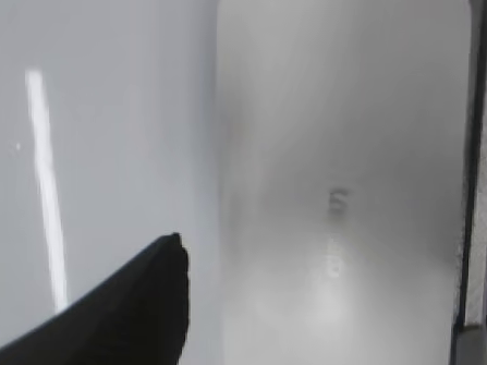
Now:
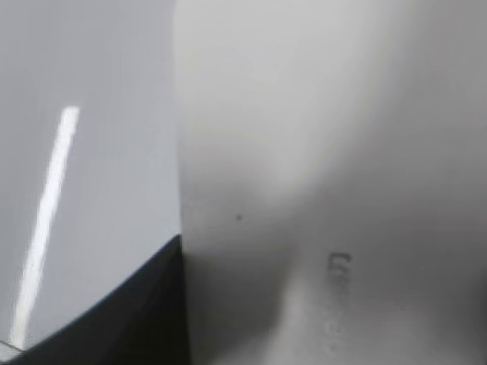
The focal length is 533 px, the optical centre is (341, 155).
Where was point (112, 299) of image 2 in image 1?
on the gripper
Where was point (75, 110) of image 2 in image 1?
out of view
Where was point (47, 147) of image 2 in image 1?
out of view
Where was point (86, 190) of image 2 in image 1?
out of view
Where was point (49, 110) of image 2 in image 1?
out of view
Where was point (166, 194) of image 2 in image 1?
out of view
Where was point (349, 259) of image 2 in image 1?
moved
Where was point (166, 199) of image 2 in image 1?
out of view
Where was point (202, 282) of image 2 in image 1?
moved
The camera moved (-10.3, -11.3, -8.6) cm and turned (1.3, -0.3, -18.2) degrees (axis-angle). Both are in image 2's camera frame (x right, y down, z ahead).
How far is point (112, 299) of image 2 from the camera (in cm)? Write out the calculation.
In image 1: it moves with the camera, so can't triangulate
Depth: about 8.9 cm
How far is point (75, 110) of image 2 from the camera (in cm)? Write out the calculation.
In image 1: out of view, so can't triangulate
Depth: about 26.9 cm
